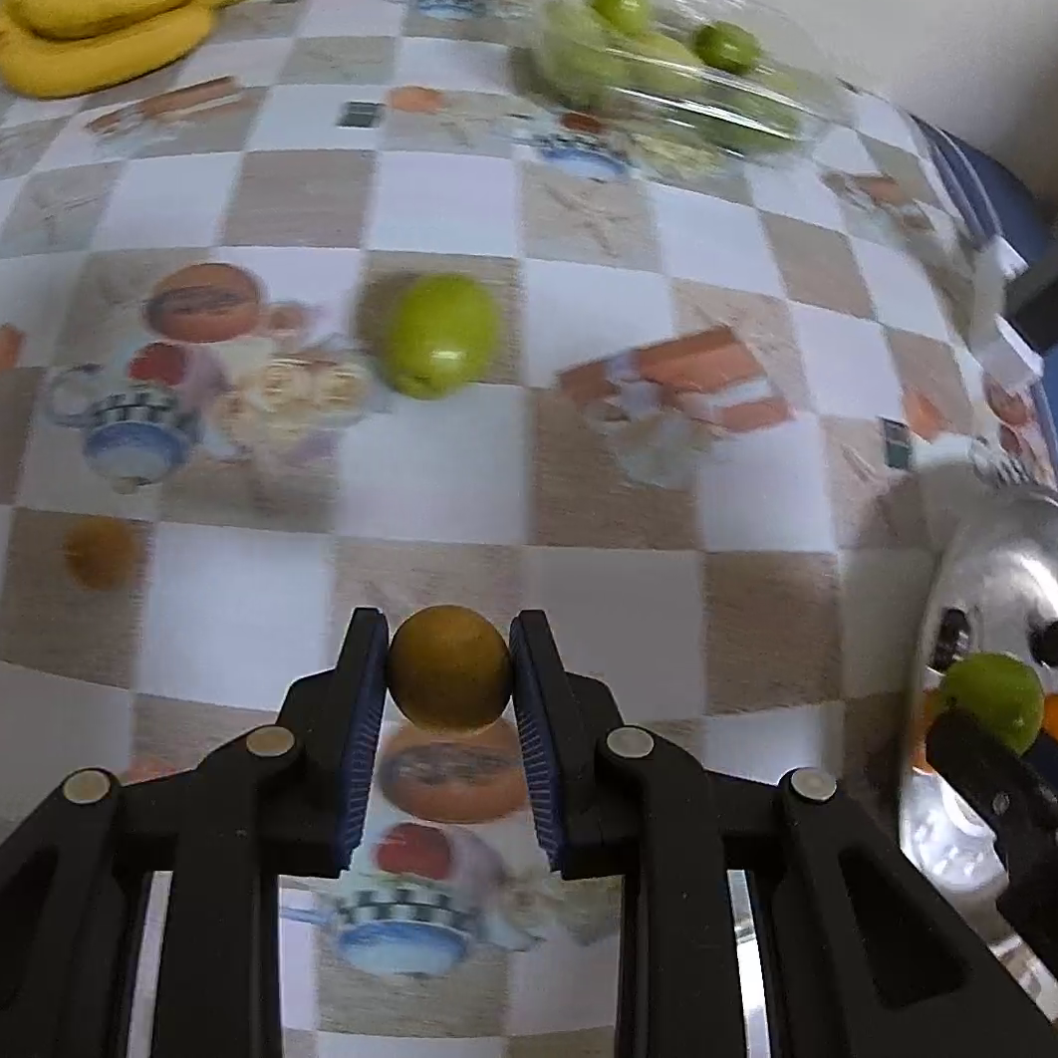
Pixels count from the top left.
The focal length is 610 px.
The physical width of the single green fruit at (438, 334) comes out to 1.6 inches.
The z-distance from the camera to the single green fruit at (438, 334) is 7.8 inches.
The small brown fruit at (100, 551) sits 7.8 inches from the camera.
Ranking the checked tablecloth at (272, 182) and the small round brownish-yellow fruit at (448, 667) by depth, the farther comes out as the checked tablecloth.
